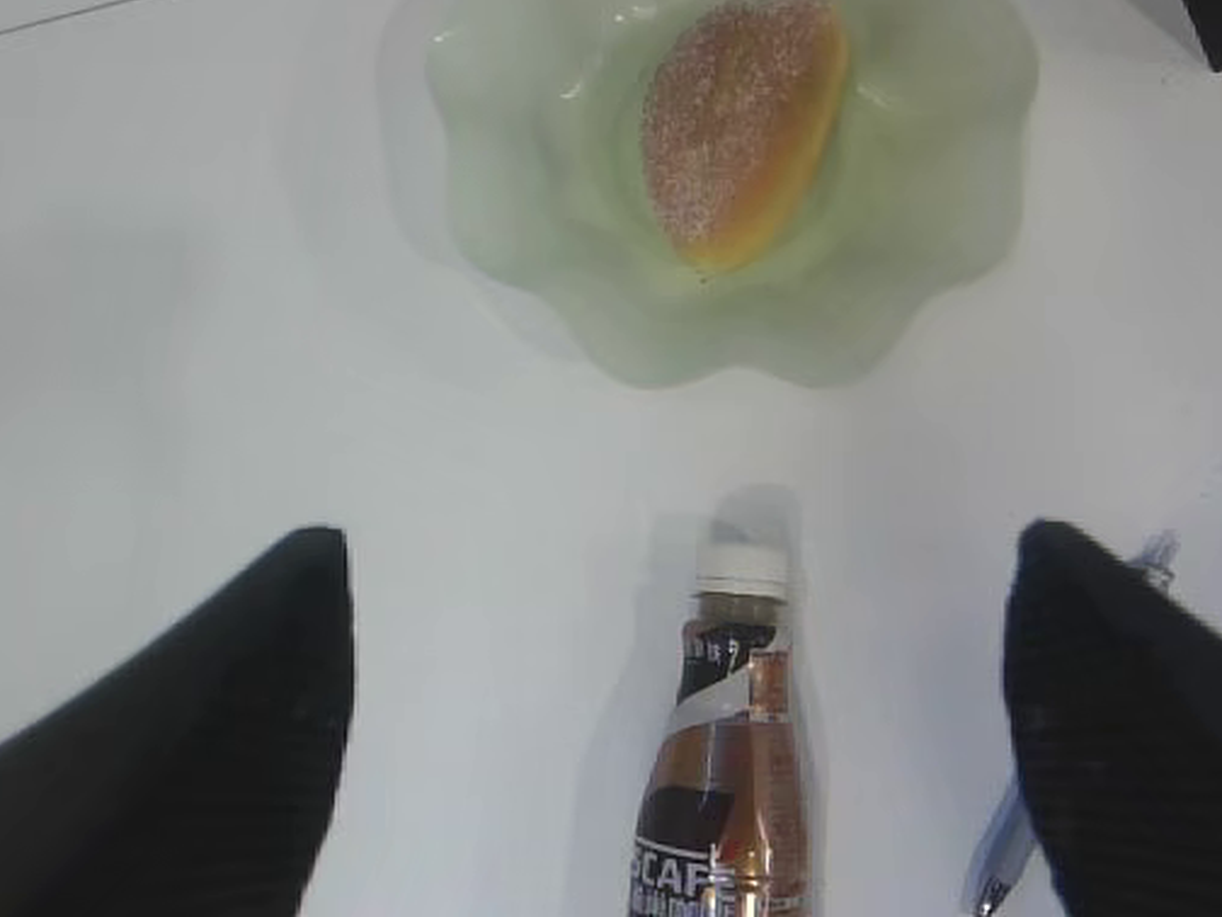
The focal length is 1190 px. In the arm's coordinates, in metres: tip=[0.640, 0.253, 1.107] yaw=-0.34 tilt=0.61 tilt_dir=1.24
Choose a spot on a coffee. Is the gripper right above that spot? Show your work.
Coffee: pixel (718, 799)
Going straight down, the gripper lands at: (672, 597)
Error right in the image ≈ 0.015 m
Error up in the image ≈ -0.060 m
Image right, in the arm's axes = (cos(yaw), sin(yaw)) = (cos(-0.34), sin(-0.34)) = (0.943, -0.333)
Image up, in the arm's axes = (-sin(yaw), cos(yaw)) = (0.333, 0.943)
Move = error right × image right + error up × image up = 0.015 × (0.943, -0.333) + (-0.060) × (0.333, 0.943) = (-0.006, -0.062) m
New position = tip + move = (0.640, 0.253) + (-0.006, -0.062) = (0.634, 0.191) m
Length of the move = √((-0.006)² + (-0.062)²) = 0.062 m
Lined up (within 0.02 m)? 0.062 ≥ 0.02, so no
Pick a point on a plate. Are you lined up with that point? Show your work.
Plate: pixel (515, 217)
Going straight down, the gripper lands at: (672, 597)
Error right in the image ≈ -0.059 m
Error up in the image ≈ 0.135 m
Image right, in the arm's axes = (cos(yaw), sin(yaw)) = (cos(-0.34), sin(-0.34)) = (0.943, -0.333)
Image up, in the arm's axes = (-sin(yaw), cos(yaw)) = (0.333, 0.943)
Move = error right × image right + error up × image up = -0.059 × (0.943, -0.333) + 0.135 × (0.333, 0.943) = (-0.011, 0.147) m
New position = tip + move = (0.640, 0.253) + (-0.011, 0.147) = (0.629, 0.400) m
Length of the move = √((-0.011)² + 0.147²) = 0.147 m
Lined up (within 0.02 m)? 0.147 ≥ 0.02, so no
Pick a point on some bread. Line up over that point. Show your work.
Bread: pixel (743, 127)
Going straight down, the gripper lands at: (672, 597)
Error right in the image ≈ 0.023 m
Error up in the image ≈ 0.158 m
Image right, in the arm's axes = (cos(yaw), sin(yaw)) = (cos(-0.34), sin(-0.34)) = (0.943, -0.333)
Image up, in the arm's axes = (-sin(yaw), cos(yaw)) = (0.333, 0.943)
Move = error right × image right + error up × image up = 0.023 × (0.943, -0.333) + 0.158 × (0.333, 0.943) = (0.074, 0.141) m
New position = tip + move = (0.640, 0.253) + (0.074, 0.141) = (0.714, 0.394) m
Length of the move = √(0.074² + 0.141²) = 0.159 m
Lined up already (within 0.02 m)? 0.159 ≥ 0.02, so no
